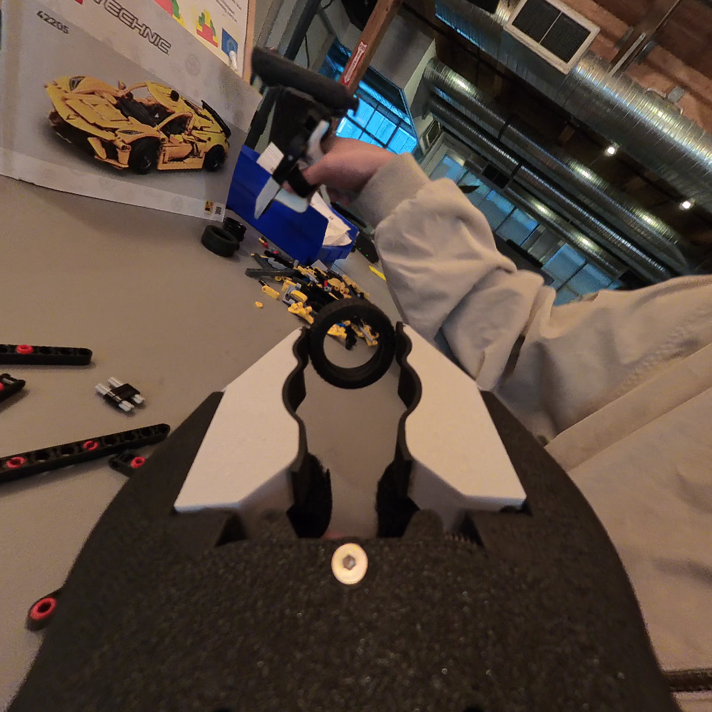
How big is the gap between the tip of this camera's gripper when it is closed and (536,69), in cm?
409.5

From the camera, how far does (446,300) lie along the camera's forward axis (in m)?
0.36

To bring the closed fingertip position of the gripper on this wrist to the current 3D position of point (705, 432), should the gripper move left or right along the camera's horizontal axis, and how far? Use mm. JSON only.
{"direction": "right", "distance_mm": 255}

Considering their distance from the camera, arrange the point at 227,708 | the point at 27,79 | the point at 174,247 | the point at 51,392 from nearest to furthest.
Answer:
the point at 227,708, the point at 51,392, the point at 27,79, the point at 174,247

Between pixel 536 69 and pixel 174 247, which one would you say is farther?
pixel 536 69

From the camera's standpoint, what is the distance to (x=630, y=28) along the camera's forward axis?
275.4 cm

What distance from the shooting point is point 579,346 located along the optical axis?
34.7cm

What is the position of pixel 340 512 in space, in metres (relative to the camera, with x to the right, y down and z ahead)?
(-0.011, 0.110, 0.210)

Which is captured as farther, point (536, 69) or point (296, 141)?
point (536, 69)

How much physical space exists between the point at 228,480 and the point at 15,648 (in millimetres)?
110

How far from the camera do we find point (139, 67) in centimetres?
29.6

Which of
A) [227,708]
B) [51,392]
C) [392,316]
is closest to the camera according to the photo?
[227,708]

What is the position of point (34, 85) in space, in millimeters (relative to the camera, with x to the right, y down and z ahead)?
(-265, -224, 247)

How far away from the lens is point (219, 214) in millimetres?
496

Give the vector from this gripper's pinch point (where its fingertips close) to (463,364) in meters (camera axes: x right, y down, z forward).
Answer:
(0.143, 0.026, 0.245)

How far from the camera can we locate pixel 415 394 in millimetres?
98

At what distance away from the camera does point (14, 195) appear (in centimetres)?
25.6

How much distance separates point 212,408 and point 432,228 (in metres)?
0.34

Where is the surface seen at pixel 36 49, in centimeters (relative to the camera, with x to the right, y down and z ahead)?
(-25.3, -24.3, 23.7)

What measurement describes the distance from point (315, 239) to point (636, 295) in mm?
472

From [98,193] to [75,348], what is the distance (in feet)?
0.85

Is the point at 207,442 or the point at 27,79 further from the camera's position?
the point at 27,79

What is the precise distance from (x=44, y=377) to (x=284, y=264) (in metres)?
0.37

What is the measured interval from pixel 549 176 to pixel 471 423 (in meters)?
5.87

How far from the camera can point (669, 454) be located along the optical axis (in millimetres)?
224

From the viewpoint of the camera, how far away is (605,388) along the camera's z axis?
0.32m

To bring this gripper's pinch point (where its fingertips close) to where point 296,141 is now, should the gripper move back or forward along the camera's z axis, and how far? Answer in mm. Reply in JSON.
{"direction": "forward", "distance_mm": 214}
